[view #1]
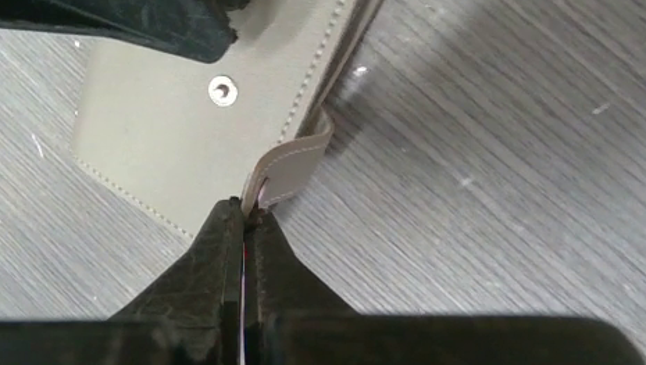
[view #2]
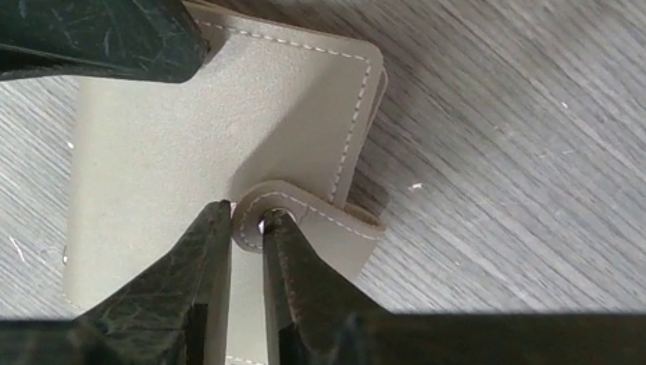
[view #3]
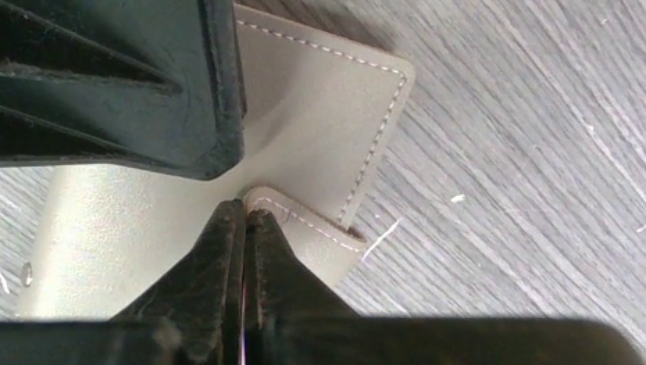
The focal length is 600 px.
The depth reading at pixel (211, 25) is 9 centimetres.
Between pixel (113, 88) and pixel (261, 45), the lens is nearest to pixel (113, 88).
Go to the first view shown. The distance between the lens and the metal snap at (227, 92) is 17 centimetres.
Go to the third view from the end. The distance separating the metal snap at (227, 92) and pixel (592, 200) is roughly 10 centimetres.
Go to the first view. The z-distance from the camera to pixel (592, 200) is 17 centimetres.
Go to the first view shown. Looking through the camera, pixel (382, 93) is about 18 centimetres away.
